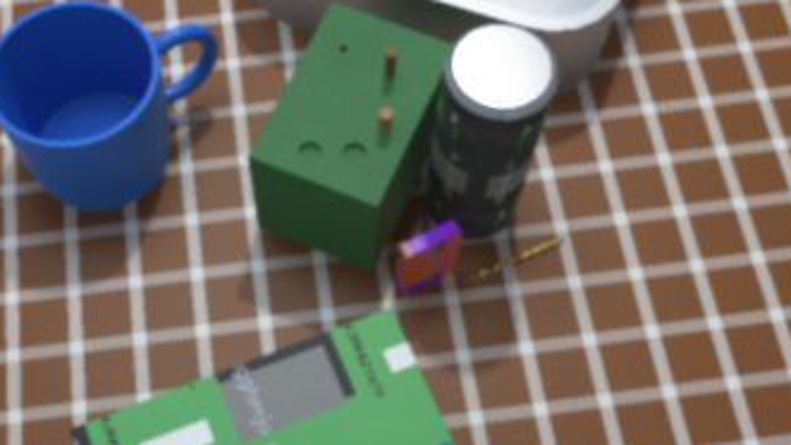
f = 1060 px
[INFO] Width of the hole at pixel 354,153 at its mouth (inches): 0.5
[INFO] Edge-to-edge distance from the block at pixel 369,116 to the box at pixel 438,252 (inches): 0.6
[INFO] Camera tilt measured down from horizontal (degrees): 63
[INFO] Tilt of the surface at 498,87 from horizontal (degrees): 0
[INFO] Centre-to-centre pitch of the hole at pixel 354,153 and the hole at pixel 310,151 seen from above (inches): 0.9
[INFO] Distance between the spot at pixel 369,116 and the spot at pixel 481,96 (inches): 3.1
